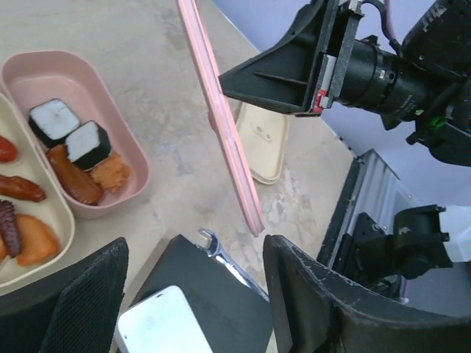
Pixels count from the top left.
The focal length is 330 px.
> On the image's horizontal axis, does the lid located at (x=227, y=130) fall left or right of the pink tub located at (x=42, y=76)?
Right.
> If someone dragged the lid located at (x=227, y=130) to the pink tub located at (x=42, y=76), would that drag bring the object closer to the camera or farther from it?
Farther.
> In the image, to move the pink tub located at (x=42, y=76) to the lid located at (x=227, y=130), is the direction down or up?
Down.
